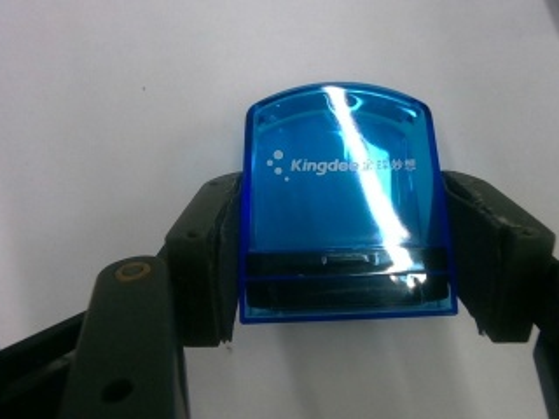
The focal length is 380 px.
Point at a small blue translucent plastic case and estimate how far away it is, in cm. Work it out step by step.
Pixel: (346, 257)
Edges: (339, 83), (348, 317)
Span in pixels = sqrt((348 - 339)^2 + (317 - 83)^2) = 234 px
Real span: about 5.5 cm
Depth = focal length * real span / span in pixels = 380 * 5.5 / 234 = 8.9 cm
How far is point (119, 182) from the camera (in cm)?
10.8
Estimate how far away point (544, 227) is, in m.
0.073
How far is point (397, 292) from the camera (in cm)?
8.4
